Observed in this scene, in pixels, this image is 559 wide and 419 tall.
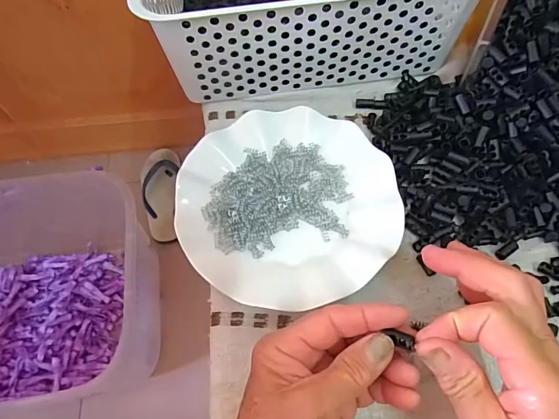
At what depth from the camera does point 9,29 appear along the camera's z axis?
0.656 metres

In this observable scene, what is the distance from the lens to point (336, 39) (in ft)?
1.147

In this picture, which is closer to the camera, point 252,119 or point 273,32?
point 273,32

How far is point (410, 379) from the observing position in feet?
0.753

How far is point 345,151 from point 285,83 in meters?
0.095

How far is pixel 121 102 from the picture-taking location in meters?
0.835

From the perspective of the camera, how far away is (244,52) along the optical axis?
0.352 metres

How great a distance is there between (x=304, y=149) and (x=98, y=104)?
0.643 m

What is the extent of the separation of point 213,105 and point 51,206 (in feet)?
2.395

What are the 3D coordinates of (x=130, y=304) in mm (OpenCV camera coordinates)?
(-216, 138, 583)

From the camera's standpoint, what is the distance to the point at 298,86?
401 mm

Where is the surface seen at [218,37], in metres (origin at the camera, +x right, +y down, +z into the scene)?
(-0.050, -0.143, 0.331)

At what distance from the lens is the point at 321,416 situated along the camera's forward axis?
0.681 feet

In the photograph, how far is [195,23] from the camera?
12.47 inches

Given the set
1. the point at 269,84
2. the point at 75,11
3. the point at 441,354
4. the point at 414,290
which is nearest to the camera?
the point at 441,354

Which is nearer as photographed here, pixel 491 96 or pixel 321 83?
pixel 491 96

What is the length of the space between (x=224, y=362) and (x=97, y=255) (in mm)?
629

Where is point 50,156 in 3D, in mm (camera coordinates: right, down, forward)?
(-534, -124, 943)

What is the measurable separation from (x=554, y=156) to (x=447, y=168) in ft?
0.279

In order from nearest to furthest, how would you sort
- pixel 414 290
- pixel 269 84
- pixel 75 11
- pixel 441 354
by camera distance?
pixel 441 354 < pixel 414 290 < pixel 269 84 < pixel 75 11

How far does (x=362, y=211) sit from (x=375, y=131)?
0.291ft

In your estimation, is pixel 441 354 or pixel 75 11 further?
pixel 75 11

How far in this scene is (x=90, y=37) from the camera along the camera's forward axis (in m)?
0.684
